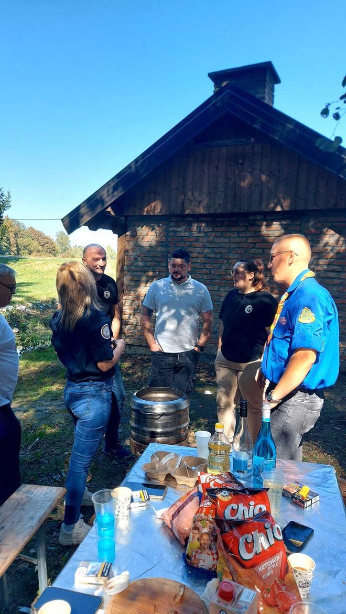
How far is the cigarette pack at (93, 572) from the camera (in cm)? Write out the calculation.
Opposite edges: (75, 572), (110, 573)
Real size ≈ 12.4 cm
Size in pixels = √((110 − 75)² + (573 − 572)²) = 35 px
Focal length ≈ 370 px
Distance = focal length × real size ÷ size in pixels = 370 × 12.4 ÷ 35 = 131.1 cm
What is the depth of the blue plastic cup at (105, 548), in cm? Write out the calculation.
Opposite edges: (106, 537), (106, 562)
Real size ≈ 9.6 cm
Size in pixels = 562 − 537 = 25 px
Distance = focal length × real size ÷ size in pixels = 370 × 9.6 ÷ 25 = 142.1 cm
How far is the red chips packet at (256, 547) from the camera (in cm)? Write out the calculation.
Opposite edges: (260, 514), (260, 590)
Real size ≈ 24.4 cm
Size in pixels = 590 − 514 = 76 px
Distance = focal length × real size ÷ size in pixels = 370 × 24.4 ÷ 76 = 118.8 cm
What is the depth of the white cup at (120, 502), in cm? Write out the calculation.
Opposite edges: (120, 486), (125, 520)
Real size ≈ 15.4 cm
Size in pixels = √((125 − 120)² + (520 − 486)²) = 34 px
Distance = focal length × real size ÷ size in pixels = 370 × 15.4 ÷ 34 = 167.6 cm
